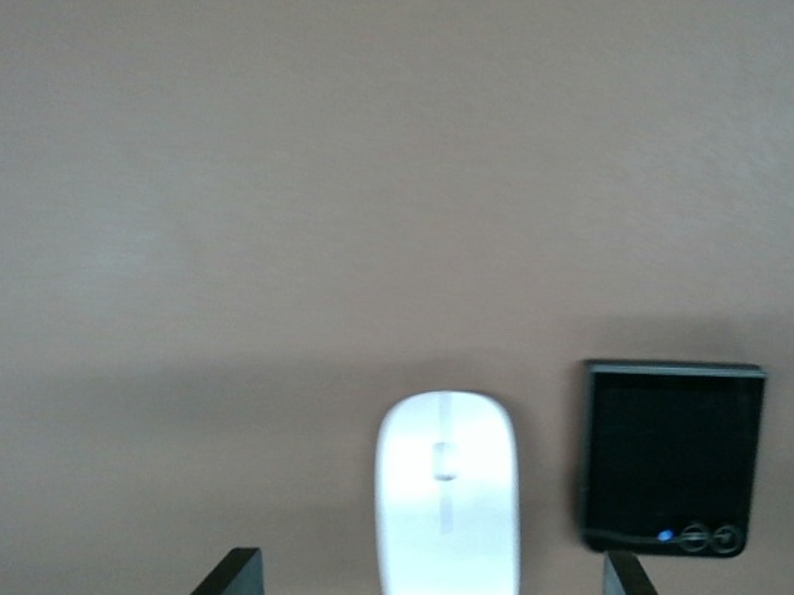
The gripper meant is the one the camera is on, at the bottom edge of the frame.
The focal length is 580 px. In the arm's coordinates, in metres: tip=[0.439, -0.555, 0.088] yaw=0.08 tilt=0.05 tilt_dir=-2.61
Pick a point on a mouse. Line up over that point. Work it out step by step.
Mouse: pixel (446, 455)
Where the gripper would land: (452, 500)
Offset right in the picture ≈ -0.003 m
Offset up in the picture ≈ 0.018 m
Picture right, in the arm's axes = (cos(yaw), sin(yaw)) = (cos(0.08), sin(0.08)) = (0.997, 0.080)
Picture up, in the arm's axes = (-sin(yaw), cos(yaw)) = (-0.080, 0.997)
Move = offset right × picture right + offset up × picture up = -0.003 × (0.997, 0.080) + 0.018 × (-0.080, 0.997) = (-0.004, 0.018) m
Goal = tip + move = (0.439, -0.555) + (-0.004, 0.018) = (0.435, -0.537) m
Length of the move = √((-0.004)² + 0.018²) = 0.018 m
Lined up already (within 0.02 m)? 0.018 < 0.02, so yes
